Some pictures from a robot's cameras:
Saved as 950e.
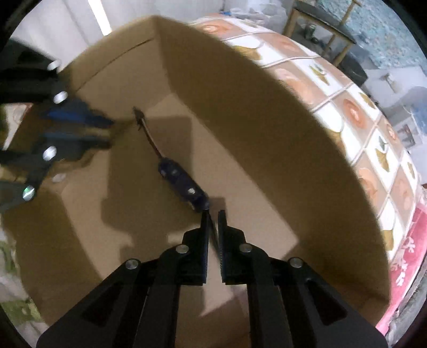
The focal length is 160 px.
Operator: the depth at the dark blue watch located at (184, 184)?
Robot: 0.123 m
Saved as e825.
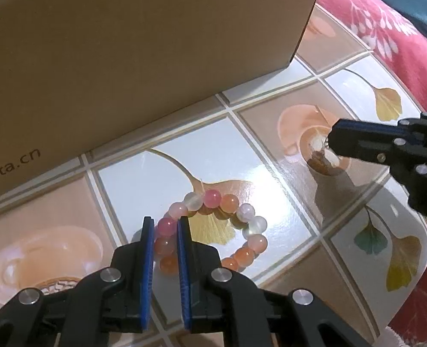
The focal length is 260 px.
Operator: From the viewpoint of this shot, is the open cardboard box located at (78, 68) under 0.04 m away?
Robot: no
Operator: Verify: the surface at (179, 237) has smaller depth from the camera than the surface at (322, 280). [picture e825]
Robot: yes
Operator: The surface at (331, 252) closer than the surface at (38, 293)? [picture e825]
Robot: no
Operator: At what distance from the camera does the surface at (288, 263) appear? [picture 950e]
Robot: 0.064 m
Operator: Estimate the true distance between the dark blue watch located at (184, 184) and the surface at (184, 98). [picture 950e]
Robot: 0.106 m
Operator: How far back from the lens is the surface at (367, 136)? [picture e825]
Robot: 0.131 m
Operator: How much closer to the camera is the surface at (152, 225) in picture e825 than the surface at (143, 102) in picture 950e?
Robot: 0.046 m
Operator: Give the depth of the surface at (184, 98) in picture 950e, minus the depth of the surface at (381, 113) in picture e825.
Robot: -0.027 m
